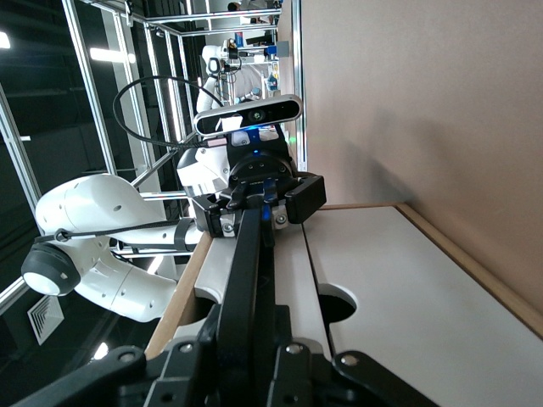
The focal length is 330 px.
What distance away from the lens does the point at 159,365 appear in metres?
0.12

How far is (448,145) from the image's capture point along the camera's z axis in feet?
0.85

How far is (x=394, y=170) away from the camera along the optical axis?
1.247ft

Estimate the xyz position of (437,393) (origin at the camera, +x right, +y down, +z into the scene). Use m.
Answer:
(0.066, 0.076, 0.131)

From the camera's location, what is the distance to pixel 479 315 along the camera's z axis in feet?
0.56

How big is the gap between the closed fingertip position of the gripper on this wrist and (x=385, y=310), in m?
0.07

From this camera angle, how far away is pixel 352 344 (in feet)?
0.52

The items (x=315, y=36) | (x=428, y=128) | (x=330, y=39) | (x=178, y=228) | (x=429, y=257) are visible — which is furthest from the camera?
(x=315, y=36)

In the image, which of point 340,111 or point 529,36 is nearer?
point 529,36

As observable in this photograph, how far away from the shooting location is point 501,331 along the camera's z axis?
0.524 ft

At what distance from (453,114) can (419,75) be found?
7.1 centimetres

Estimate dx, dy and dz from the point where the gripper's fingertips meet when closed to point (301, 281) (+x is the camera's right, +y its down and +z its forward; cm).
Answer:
(2.9, -1.0, 4.7)

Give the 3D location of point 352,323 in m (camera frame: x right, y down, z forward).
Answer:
(0.042, 0.063, 0.173)

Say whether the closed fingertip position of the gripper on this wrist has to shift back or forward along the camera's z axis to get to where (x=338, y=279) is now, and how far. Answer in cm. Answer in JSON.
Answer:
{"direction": "forward", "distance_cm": 4.9}

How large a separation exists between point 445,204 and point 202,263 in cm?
20.0

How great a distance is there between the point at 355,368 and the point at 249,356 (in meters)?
0.04

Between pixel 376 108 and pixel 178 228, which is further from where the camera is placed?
pixel 178 228

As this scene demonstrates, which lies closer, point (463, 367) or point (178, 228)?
point (463, 367)

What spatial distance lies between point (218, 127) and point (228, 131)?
1.0 centimetres

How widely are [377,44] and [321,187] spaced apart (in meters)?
0.23

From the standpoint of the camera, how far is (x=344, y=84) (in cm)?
59.4

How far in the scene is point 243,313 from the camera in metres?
0.13

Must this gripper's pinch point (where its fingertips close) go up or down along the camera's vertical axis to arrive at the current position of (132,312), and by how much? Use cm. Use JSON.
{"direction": "down", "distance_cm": 16.3}

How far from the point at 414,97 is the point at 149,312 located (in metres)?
0.63

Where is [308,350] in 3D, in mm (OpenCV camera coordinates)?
(12, 52, 117)

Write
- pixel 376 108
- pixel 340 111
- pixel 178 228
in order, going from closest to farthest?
pixel 376 108 < pixel 178 228 < pixel 340 111

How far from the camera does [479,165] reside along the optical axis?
22.0 centimetres
